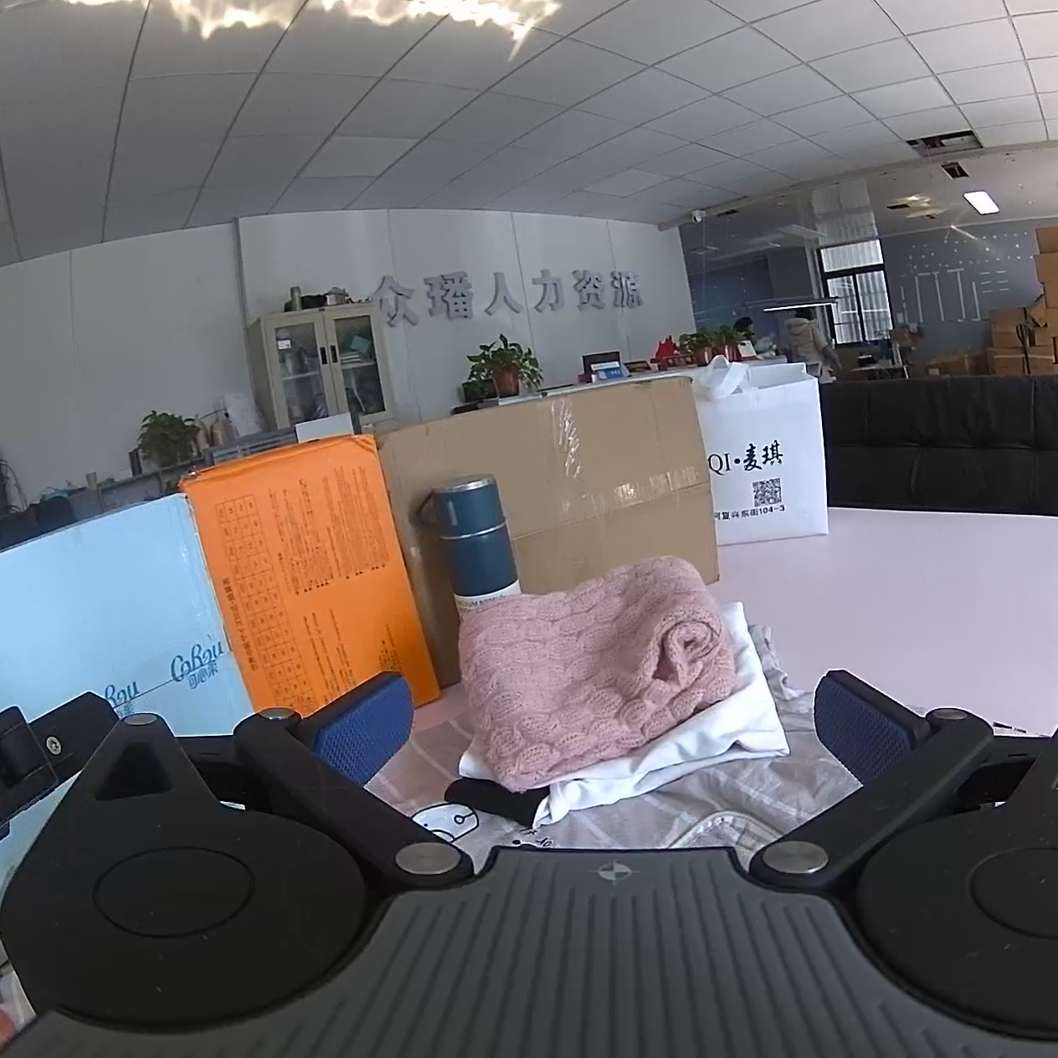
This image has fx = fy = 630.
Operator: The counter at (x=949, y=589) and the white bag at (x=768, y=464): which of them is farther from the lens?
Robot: The farther one is the white bag.
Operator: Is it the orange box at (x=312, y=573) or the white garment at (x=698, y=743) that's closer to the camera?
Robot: The white garment sits closer.
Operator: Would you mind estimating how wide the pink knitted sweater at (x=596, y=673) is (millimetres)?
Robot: Something like 198 mm.
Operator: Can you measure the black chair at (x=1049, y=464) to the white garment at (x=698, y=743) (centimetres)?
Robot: 158.2 cm or so.
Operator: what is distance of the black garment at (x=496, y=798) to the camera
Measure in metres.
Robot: Depth: 0.414 m.
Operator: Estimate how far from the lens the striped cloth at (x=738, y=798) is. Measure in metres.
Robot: Maybe 0.374 m.
